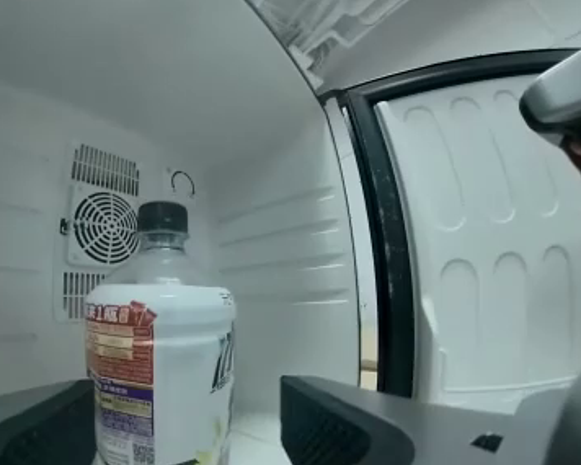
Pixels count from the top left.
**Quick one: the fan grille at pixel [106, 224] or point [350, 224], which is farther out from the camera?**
point [350, 224]

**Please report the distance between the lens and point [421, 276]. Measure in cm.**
26 cm

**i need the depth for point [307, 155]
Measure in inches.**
13 in

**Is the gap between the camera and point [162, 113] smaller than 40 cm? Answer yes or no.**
yes

